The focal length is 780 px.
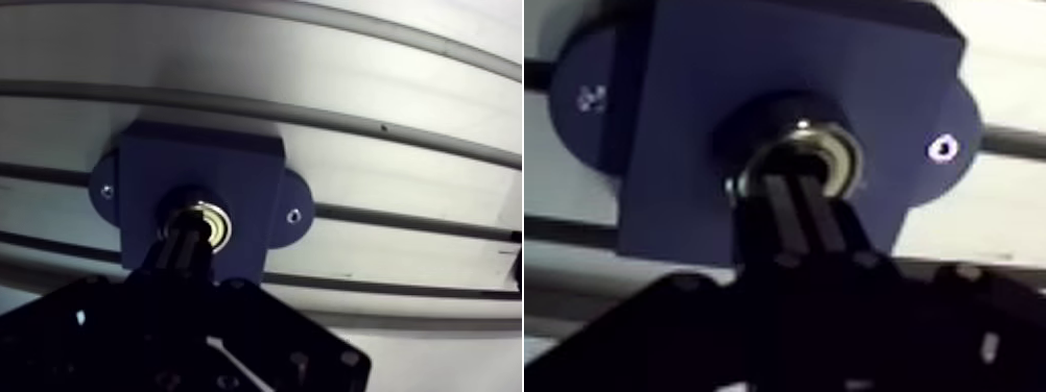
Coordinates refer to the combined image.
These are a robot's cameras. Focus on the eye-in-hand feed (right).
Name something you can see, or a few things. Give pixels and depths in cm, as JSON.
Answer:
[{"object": "housing", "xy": [780, 27], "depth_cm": 17.4}]

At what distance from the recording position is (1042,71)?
0.716ft

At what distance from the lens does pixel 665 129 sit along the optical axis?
0.600 ft

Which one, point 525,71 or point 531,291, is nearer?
point 525,71

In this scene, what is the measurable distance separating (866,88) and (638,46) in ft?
0.181

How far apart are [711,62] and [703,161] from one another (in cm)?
2.6

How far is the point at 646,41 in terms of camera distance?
0.575ft

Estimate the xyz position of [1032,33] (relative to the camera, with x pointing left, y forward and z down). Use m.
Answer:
(-0.072, 0.211, -0.044)

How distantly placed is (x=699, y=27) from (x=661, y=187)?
0.141ft

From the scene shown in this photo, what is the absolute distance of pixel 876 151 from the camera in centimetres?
19.5

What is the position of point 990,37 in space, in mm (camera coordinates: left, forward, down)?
(-58, 210, -43)

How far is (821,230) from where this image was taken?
154mm

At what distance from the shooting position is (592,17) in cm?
18.9

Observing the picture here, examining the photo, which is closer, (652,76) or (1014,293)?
(1014,293)

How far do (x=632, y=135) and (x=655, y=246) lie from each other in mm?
31

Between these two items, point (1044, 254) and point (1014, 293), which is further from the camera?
point (1044, 254)

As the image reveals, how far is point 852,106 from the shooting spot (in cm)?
18.7

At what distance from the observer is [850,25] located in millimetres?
176
